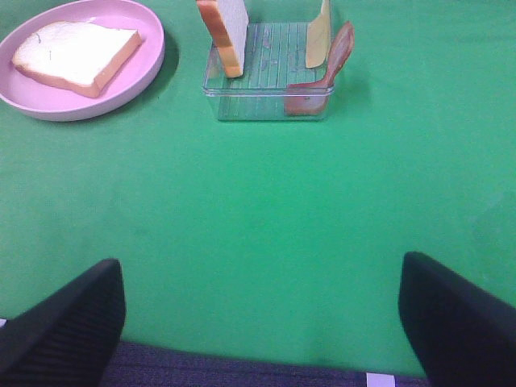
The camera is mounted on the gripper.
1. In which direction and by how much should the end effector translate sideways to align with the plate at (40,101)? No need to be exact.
My estimate is 0.24 m left.
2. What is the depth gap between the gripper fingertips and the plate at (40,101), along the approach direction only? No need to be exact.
About 0.37 m, forward only.
